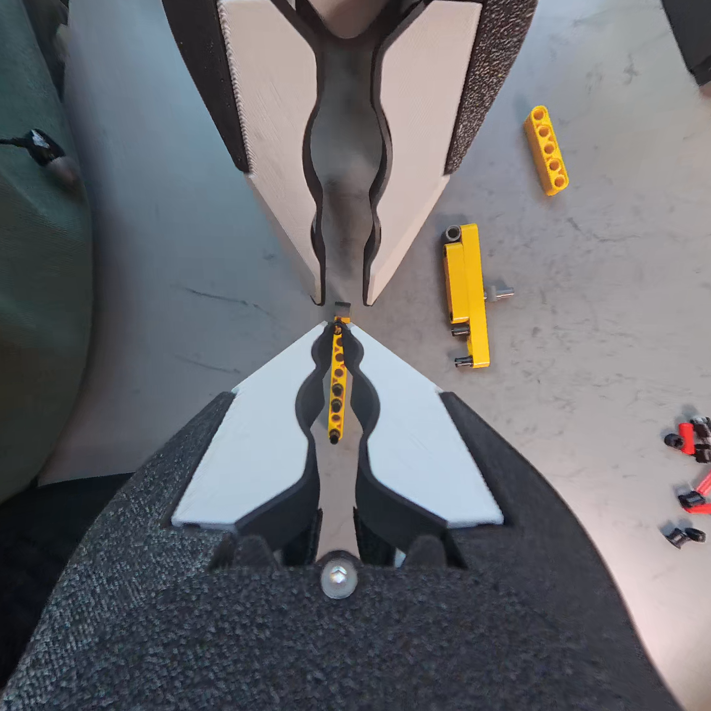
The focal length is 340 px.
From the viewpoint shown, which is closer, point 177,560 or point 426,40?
point 177,560

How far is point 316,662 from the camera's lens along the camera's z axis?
4.3 cm

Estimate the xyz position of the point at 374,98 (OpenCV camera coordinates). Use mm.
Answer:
(5, -76, 101)

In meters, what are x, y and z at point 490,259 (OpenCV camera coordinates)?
(0.068, -0.049, 0.176)

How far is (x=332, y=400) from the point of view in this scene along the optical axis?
16.0 cm

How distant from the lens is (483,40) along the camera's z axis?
0.306ft

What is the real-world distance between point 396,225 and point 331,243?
0.055 m

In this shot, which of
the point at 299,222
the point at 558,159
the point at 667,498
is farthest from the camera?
the point at 667,498

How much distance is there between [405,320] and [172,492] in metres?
0.137

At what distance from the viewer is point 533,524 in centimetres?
6.4

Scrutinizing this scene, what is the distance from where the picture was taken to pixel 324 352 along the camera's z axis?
11.5 cm

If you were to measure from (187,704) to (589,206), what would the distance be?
22.4 cm

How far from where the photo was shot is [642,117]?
17.1 cm

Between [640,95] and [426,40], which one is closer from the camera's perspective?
[426,40]

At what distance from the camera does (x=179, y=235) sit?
0.174 meters

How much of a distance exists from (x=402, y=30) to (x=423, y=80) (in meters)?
0.013

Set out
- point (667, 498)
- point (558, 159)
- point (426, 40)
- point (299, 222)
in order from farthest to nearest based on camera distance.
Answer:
point (667, 498), point (558, 159), point (299, 222), point (426, 40)

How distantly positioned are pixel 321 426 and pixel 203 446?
0.110m

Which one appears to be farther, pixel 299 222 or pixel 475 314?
pixel 475 314

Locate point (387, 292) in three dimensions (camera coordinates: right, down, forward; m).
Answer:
(0.016, -0.032, 0.178)

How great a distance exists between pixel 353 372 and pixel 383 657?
0.090m

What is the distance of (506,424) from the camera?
0.184 meters

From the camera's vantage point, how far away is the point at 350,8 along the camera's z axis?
0.108 m
